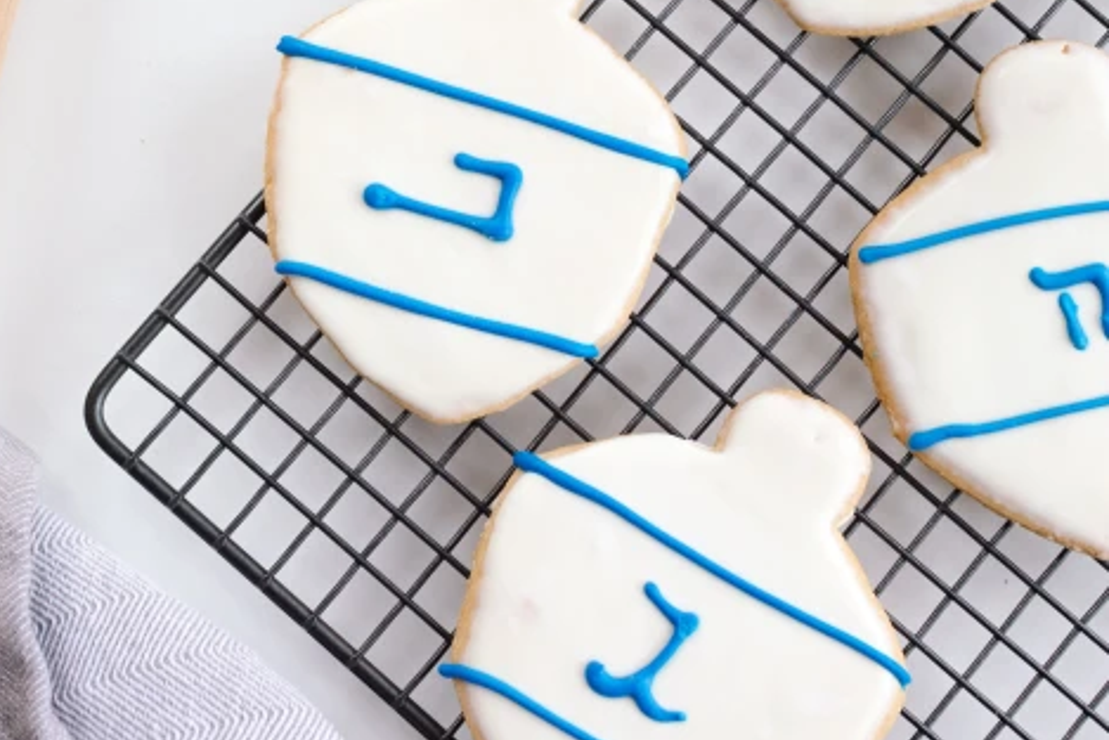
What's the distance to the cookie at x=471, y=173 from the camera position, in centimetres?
It's roughly 48.2cm from the lens.
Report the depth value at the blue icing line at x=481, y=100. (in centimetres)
Somewhere near 48.2cm.
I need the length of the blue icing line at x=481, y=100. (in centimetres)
Best guess, 7.8cm.
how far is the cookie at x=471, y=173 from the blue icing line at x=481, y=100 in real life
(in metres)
Somewhere around 0.014m.
